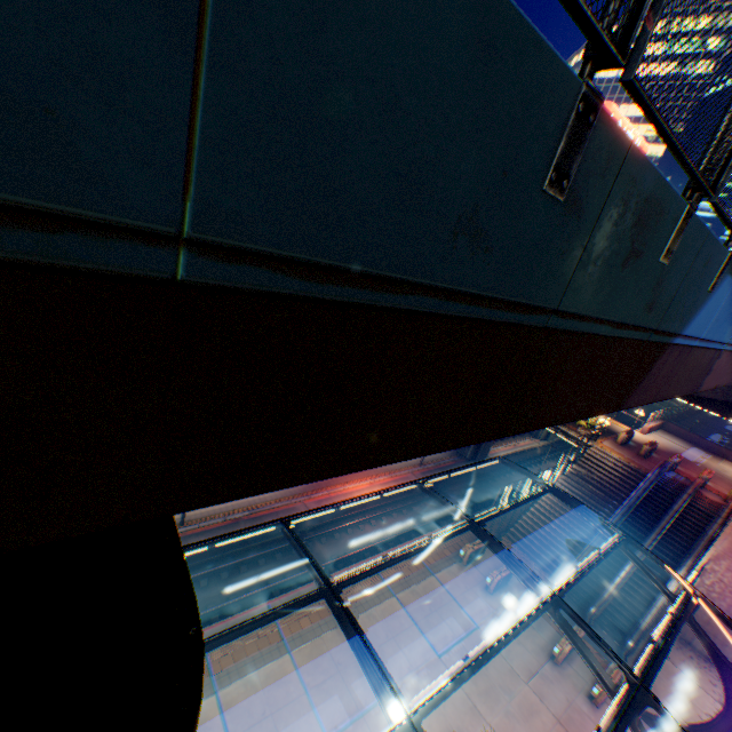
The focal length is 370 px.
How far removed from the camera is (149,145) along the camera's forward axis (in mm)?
1103

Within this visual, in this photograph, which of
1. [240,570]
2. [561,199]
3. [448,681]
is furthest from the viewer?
[240,570]

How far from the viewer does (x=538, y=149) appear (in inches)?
81.7

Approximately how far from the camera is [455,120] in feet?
5.52

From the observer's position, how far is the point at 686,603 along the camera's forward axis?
14.4 metres

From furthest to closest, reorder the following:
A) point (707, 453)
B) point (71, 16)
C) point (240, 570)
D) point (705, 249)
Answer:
point (707, 453) > point (240, 570) > point (705, 249) > point (71, 16)

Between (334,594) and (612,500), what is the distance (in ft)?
77.6

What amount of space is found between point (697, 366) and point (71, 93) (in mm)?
10099

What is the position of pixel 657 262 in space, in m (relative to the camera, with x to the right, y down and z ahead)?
(3.03, -1.08, 3.81)

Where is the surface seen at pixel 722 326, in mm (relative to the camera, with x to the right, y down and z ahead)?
(6932, -768, 7121)

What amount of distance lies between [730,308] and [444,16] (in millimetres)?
8437

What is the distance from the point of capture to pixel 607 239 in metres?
2.99

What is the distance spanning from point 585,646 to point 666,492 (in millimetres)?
19327

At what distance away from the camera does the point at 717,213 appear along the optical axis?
3.91 m

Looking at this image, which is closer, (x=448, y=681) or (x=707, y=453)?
(x=448, y=681)

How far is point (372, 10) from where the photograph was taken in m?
1.29

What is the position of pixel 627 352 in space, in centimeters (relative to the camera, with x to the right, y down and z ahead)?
(329, -17, 461)

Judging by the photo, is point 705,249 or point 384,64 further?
point 705,249

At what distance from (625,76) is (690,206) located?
2367mm

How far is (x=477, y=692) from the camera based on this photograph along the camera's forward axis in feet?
51.9

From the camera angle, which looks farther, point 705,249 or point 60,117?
point 705,249

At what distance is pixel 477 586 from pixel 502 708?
19.3 feet

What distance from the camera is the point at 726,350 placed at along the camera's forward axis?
8766 mm
